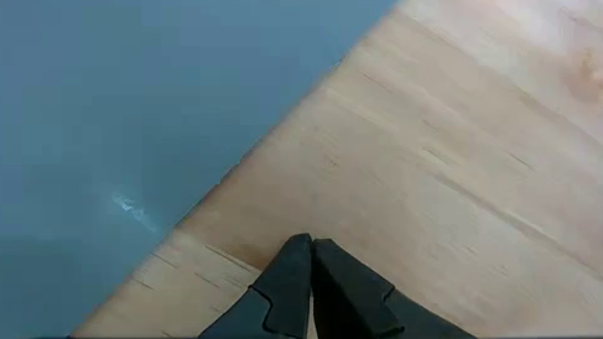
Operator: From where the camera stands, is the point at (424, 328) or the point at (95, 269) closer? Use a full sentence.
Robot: Measured from the camera, the closer of the point at (424, 328) and the point at (95, 269) is the point at (424, 328).
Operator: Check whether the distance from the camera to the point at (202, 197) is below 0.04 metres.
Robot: No
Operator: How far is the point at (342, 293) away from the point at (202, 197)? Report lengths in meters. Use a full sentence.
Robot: distance from the point at (342, 293) to the point at (202, 197) is roughly 0.045 metres
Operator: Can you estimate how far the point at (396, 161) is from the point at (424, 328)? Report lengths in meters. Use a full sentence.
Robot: The distance separating the point at (424, 328) and the point at (396, 161) is roughly 0.057 metres.
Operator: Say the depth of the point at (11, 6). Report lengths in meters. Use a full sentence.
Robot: Seen from the camera, the point at (11, 6) lies at a depth of 0.090 metres.
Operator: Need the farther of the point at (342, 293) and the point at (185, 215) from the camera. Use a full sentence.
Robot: For the point at (342, 293) versus the point at (185, 215), the deeper object is the point at (185, 215).
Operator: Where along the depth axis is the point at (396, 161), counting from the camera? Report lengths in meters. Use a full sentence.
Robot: The distance between the lens and the point at (396, 161) is 0.110 metres.
